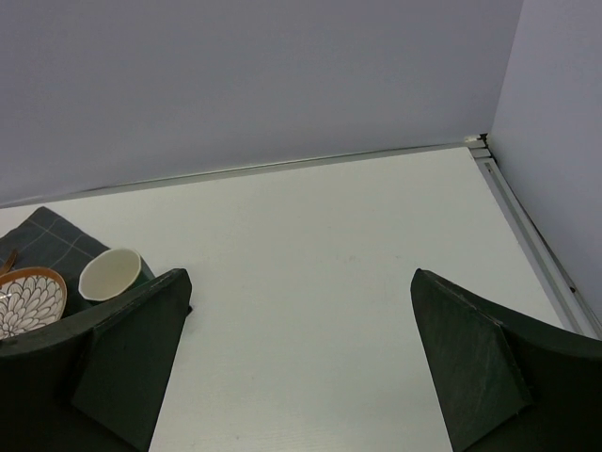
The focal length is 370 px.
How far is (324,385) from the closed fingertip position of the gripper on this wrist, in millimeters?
342

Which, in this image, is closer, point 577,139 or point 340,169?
point 577,139

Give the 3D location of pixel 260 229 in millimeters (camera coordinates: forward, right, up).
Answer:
(635, -64, -8)

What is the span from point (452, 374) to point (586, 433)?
0.157ft

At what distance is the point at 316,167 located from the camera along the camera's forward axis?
0.73 meters

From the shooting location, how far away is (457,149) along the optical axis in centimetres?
69.3

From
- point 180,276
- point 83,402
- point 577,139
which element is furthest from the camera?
point 577,139

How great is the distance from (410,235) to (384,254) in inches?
2.16

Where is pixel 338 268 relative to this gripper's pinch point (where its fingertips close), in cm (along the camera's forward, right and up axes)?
(40.4, 6.0, -4.5)

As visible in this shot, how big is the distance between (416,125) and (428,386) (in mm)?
481

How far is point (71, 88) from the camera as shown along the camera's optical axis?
642mm

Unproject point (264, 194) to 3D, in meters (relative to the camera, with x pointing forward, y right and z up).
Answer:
(0.694, -0.061, 0.056)

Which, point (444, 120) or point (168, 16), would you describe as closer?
point (168, 16)

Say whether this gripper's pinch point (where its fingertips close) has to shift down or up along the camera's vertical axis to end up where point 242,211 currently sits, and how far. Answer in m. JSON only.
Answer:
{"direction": "up", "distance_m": 0.045}

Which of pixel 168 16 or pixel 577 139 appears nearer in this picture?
pixel 577 139

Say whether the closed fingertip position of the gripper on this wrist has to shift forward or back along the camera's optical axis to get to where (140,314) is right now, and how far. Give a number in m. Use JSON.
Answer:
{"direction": "back", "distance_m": 0.043}

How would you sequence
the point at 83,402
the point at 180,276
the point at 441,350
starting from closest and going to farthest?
1. the point at 83,402
2. the point at 441,350
3. the point at 180,276

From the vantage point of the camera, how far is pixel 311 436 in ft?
1.33

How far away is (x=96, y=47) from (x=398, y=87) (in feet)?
1.67

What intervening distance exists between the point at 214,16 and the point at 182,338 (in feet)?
1.57

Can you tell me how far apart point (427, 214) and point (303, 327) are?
27.3cm

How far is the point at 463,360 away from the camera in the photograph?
0.330 feet

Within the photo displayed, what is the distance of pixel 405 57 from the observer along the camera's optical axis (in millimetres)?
612

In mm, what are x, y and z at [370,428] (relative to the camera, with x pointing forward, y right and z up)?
(402, 79, -223)

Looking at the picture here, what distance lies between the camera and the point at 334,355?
465 millimetres

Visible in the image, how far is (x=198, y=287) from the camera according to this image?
0.57m

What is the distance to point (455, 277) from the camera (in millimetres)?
512
